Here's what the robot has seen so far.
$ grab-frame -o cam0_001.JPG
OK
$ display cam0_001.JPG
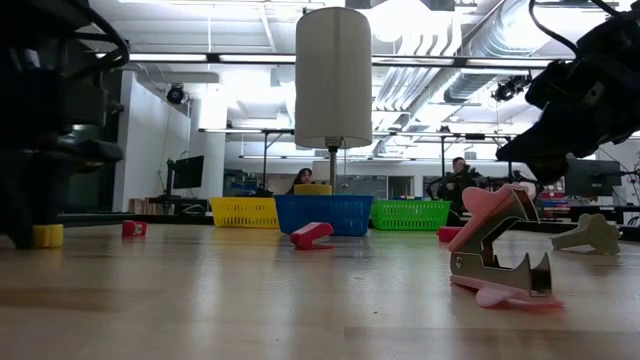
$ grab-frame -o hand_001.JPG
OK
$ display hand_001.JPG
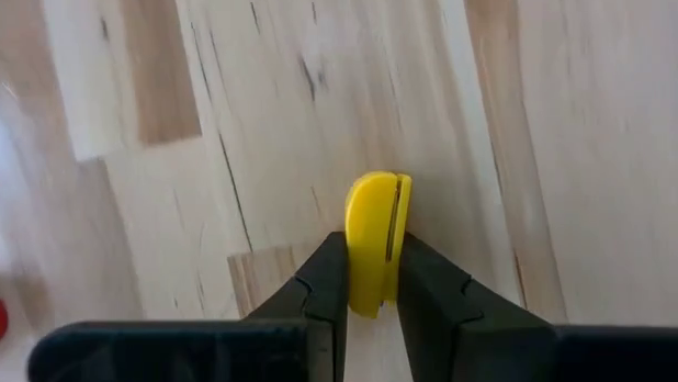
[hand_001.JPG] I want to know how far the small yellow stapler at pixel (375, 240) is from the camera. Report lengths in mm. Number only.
91
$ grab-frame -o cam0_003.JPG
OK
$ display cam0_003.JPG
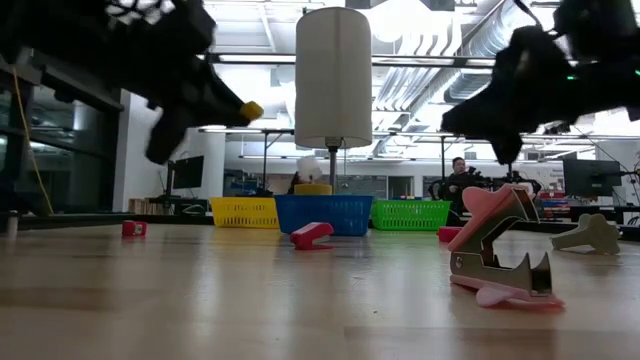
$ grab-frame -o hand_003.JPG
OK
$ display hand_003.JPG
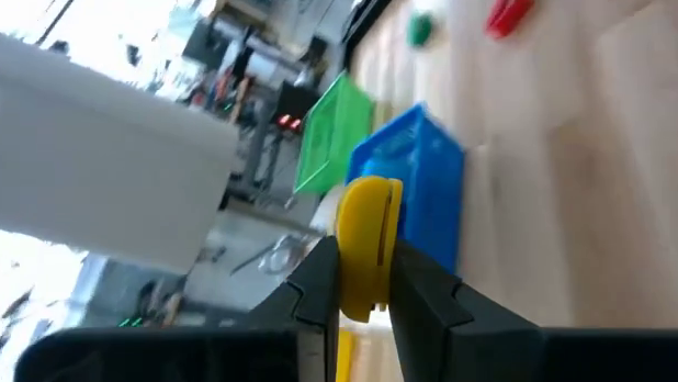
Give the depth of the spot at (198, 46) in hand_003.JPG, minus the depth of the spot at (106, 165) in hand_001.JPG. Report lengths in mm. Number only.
3176
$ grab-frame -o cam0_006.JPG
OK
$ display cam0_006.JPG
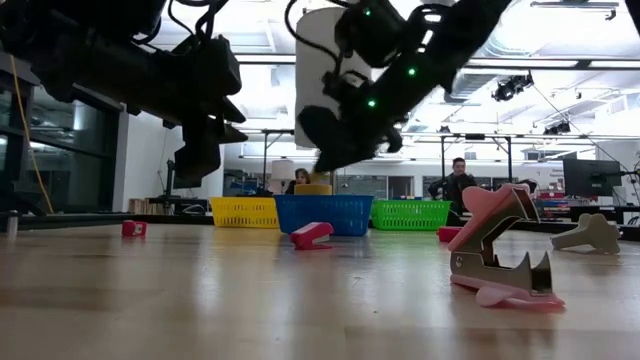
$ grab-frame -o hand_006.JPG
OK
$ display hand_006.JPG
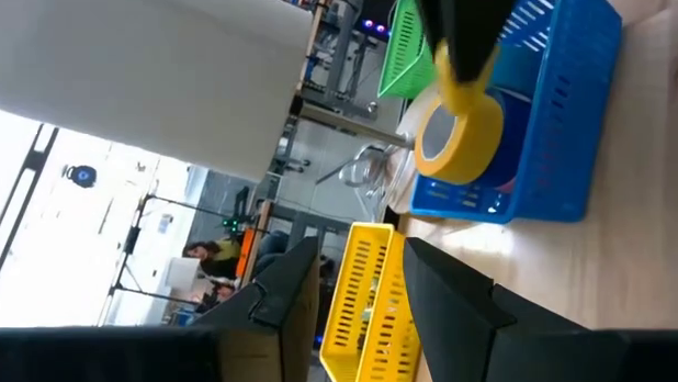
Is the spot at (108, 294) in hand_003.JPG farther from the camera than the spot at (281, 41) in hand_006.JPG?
Yes.
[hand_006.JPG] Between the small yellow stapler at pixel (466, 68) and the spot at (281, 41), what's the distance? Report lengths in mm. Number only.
140
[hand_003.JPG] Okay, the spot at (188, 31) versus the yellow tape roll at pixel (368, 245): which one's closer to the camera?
yellow tape roll at pixel (368, 245)
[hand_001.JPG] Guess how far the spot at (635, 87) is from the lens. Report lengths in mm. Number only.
109
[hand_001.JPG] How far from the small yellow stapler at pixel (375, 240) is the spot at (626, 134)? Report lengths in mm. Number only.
88
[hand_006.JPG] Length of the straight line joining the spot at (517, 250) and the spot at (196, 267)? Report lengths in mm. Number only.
2847
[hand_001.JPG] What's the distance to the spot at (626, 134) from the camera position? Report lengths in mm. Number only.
109
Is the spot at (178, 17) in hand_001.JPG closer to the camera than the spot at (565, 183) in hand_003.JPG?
Yes.
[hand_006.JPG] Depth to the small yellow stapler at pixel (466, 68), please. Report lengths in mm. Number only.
173
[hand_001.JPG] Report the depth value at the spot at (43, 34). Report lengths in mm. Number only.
118
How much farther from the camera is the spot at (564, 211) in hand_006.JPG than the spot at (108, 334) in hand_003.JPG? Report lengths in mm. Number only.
161
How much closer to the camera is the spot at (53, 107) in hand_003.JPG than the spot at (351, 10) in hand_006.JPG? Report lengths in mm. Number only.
2886
